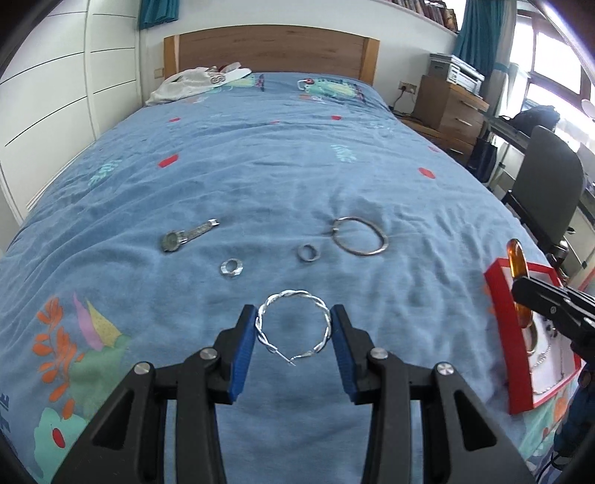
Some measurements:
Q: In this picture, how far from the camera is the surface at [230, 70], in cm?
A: It's 97.4 cm away.
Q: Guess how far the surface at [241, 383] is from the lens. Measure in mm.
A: Its depth is about 77 mm.
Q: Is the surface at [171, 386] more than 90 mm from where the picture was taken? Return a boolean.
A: false
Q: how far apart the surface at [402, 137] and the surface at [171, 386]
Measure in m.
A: The distance is about 0.833 m.
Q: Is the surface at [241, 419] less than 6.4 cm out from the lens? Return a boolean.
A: false
